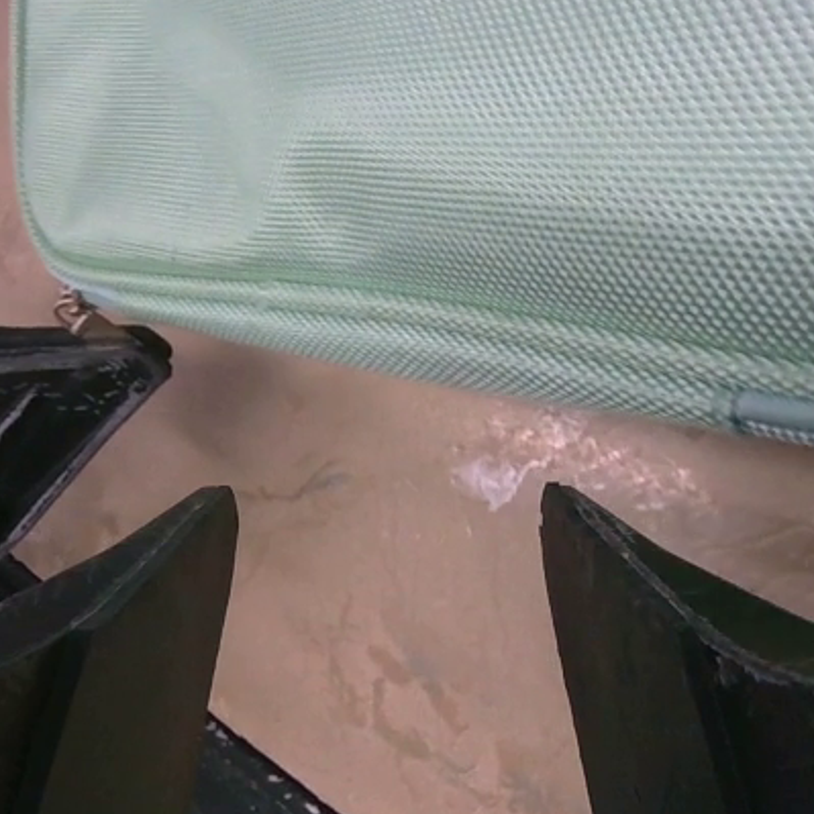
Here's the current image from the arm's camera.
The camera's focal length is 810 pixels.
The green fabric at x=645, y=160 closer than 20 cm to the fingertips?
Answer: yes
